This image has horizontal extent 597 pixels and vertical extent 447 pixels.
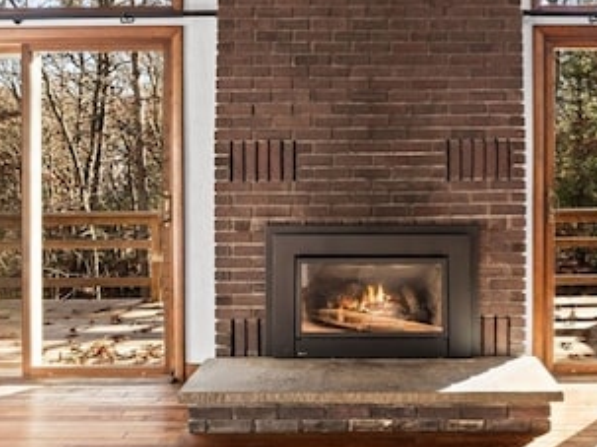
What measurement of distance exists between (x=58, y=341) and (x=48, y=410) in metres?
0.65

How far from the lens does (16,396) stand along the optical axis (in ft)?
14.1

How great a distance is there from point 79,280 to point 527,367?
2.56 m

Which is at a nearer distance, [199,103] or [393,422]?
[393,422]

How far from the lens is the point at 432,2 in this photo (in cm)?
396

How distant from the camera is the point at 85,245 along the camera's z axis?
14.9ft

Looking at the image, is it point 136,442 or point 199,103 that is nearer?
point 136,442

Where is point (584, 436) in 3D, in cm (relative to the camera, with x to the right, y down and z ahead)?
(129, 96, 341)

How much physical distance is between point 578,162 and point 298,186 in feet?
5.24

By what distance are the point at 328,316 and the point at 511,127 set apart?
4.62 feet

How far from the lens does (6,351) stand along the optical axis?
477cm

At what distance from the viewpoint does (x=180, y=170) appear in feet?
14.2

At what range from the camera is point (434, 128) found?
158 inches

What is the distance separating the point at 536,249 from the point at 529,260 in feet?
0.26

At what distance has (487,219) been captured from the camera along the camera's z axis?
4006 millimetres

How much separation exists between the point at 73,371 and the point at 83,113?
1.48 meters

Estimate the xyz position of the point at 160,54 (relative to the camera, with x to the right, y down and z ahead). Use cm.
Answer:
(-78, -97, 436)

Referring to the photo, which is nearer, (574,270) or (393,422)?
(393,422)

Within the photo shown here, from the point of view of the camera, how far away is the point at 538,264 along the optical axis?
4198 millimetres

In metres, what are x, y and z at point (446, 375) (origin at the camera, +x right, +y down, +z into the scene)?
(0.71, 0.72, 3.65)

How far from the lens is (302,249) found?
13.4 feet
